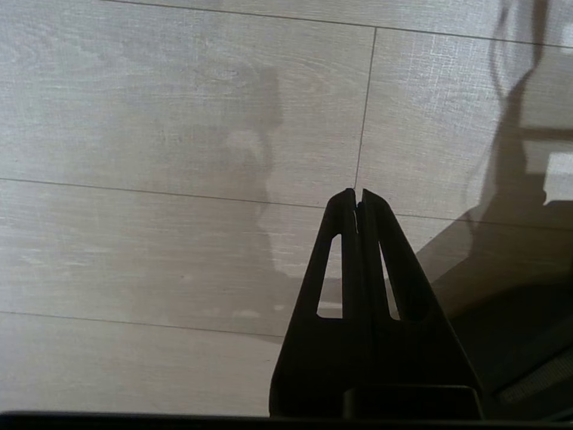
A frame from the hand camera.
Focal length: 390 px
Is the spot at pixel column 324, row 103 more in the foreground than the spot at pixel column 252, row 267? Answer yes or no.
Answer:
yes
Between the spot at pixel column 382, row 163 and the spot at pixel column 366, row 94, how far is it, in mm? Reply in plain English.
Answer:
Between the spot at pixel column 366, row 94 and the spot at pixel column 382, row 163, the distance is 78 mm.
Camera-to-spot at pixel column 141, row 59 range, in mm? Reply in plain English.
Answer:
The spot at pixel column 141, row 59 lies at roughly 416 mm from the camera.
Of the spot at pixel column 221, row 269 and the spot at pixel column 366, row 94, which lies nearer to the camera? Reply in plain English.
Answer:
From the camera's viewpoint, the closer of the spot at pixel column 221, row 269 and the spot at pixel column 366, row 94 is the spot at pixel column 366, row 94.
